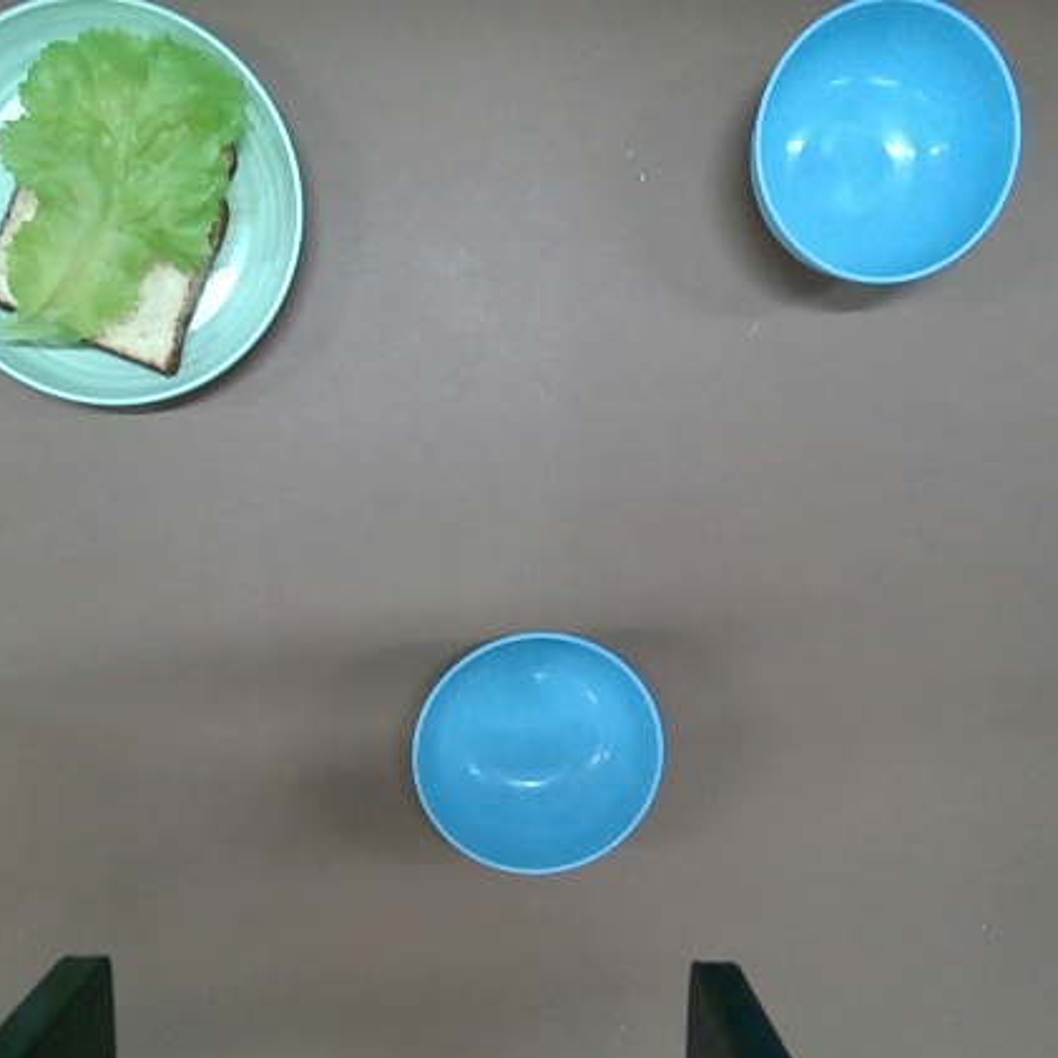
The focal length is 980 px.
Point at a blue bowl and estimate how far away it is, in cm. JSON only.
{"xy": [888, 119], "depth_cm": 50.8}
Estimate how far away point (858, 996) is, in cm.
60.4
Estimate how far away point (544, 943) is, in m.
0.590
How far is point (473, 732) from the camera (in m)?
0.558
